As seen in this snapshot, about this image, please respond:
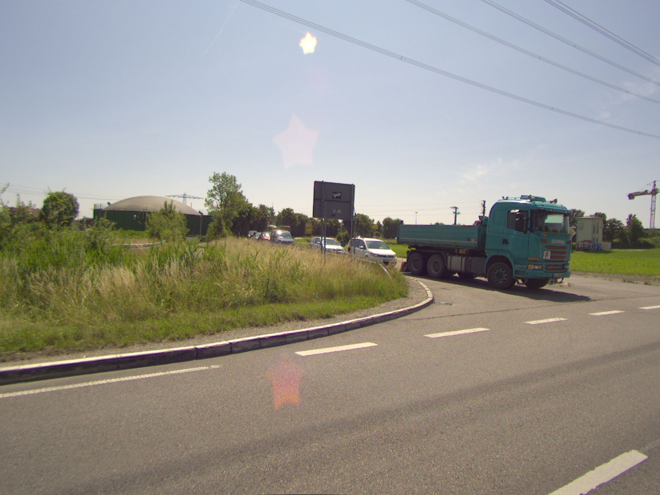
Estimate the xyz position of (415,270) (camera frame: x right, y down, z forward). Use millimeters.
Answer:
(4104, 1081, 20007)

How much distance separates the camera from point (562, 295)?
14.4 metres

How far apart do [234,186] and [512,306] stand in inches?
2264

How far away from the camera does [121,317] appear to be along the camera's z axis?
281 inches

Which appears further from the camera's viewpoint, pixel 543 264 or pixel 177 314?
pixel 543 264

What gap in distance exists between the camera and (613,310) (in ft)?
36.2

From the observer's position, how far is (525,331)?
7936mm

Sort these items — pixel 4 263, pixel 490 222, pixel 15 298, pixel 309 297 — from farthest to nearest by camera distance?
pixel 490 222, pixel 309 297, pixel 4 263, pixel 15 298

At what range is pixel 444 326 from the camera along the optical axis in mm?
8134

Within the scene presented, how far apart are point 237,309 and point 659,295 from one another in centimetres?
1593

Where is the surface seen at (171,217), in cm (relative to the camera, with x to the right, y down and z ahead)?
(-1665, -301, 4187)

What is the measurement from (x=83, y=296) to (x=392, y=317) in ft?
19.9

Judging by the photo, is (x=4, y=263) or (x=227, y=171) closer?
(x=4, y=263)

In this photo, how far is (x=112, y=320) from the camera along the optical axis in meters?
6.87

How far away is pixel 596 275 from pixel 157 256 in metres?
24.6

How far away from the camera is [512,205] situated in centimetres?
1577

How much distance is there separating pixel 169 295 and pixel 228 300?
1.46 metres

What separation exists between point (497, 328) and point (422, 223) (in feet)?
38.9

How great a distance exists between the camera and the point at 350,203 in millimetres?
19057

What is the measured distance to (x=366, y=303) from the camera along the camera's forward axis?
9.91 m

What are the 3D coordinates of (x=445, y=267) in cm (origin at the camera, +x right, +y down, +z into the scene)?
(518, 87, 1864)

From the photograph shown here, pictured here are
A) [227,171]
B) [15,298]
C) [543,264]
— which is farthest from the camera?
[227,171]

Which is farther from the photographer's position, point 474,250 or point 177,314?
point 474,250
